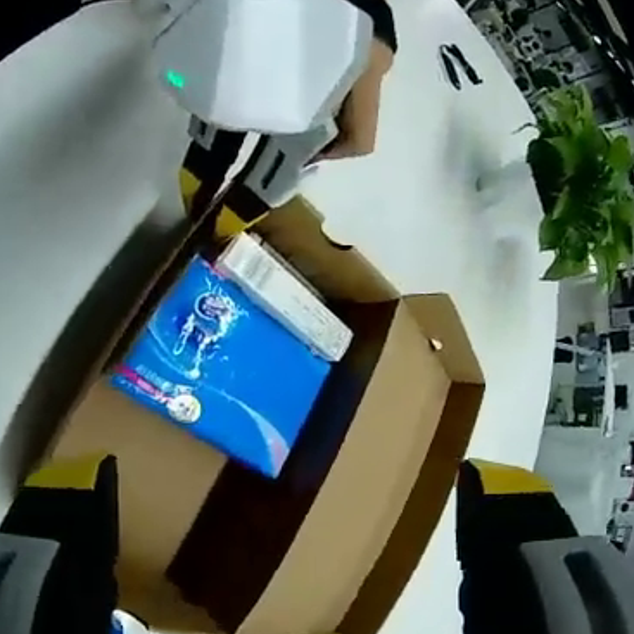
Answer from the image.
### What's the distance to the brown cardboard shoe box from the camera position?
about 0.200 m

### open gripper how much for the blue tissue pack?
about 0.093 m

### Estimate the real-world distance between the blue tissue pack at (x=209, y=363) and the brown cardboard shoe box at (x=291, y=565).
about 0.150 m

